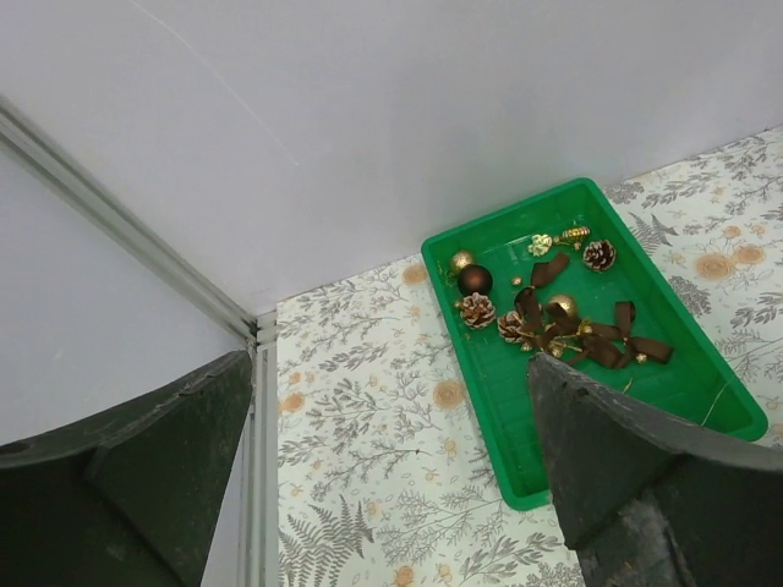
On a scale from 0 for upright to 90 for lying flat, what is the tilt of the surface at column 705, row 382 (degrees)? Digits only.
10
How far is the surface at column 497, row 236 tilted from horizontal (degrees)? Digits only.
80
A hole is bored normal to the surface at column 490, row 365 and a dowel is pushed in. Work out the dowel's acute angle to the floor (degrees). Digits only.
89
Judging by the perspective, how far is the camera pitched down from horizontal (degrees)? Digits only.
51
